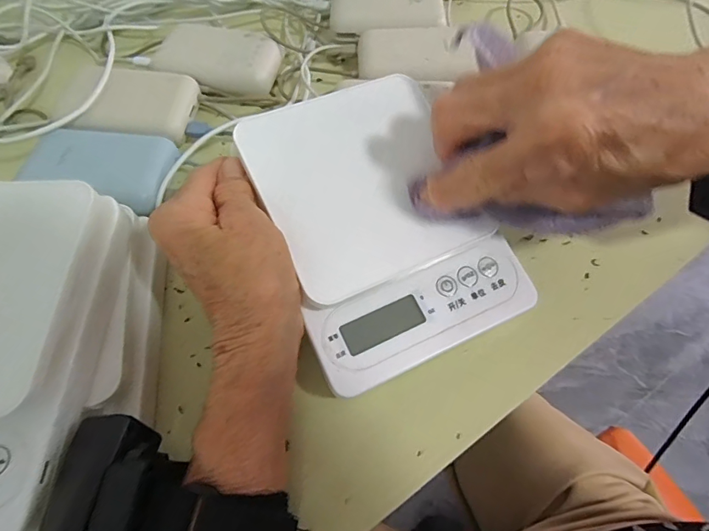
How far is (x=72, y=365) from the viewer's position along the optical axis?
0.202m

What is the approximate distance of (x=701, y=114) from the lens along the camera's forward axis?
171mm

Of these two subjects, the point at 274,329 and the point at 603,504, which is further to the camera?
the point at 603,504

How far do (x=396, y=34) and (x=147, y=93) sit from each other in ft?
0.691

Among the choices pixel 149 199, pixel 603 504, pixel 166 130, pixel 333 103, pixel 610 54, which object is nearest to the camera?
pixel 610 54

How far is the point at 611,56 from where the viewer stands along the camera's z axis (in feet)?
0.599

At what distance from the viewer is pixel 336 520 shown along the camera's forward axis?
0.699 ft

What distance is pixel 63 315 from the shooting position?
0.210m

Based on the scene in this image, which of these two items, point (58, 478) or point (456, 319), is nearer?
point (58, 478)

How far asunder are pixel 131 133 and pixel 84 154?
35mm

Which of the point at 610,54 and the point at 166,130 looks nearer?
the point at 610,54

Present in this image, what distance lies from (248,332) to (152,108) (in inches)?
8.80

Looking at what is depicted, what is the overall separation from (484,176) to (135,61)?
0.330 meters

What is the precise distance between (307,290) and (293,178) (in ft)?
0.221

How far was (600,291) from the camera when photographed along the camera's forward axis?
27.2cm

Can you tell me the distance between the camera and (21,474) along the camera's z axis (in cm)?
18.0

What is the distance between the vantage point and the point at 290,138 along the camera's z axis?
25.0 cm

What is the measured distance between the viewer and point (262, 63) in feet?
1.144

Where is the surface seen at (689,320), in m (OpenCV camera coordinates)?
(0.838, 0.137, 1.054)

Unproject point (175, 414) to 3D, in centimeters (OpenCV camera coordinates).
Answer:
(-10.2, 8.5, 24.1)

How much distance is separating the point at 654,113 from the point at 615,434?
0.522 meters

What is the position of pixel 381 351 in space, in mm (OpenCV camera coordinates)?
(15, 47, 230)

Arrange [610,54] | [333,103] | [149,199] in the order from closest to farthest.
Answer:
[610,54] → [333,103] → [149,199]
